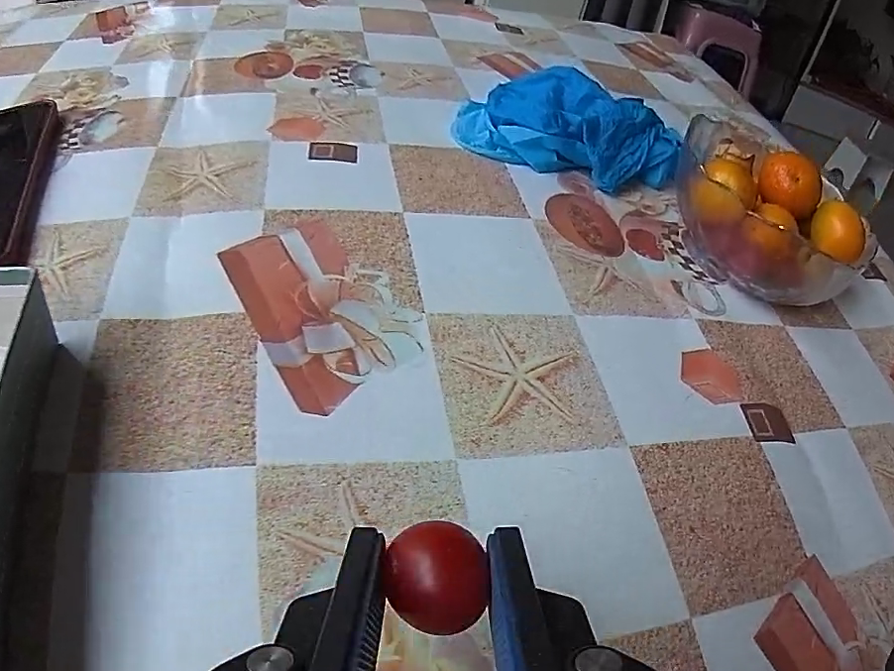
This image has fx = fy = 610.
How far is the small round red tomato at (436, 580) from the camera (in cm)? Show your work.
Actual size ~ 2.2 cm
Edges: (436, 520), (436, 633)
Size in the image = 633 - 520 = 113 px
Depth = focal length * actual size / size in the image = 610 * 2.2 / 113 = 11.9 cm
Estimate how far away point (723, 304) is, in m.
0.282
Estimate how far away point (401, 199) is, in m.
0.283
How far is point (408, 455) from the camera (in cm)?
19.5
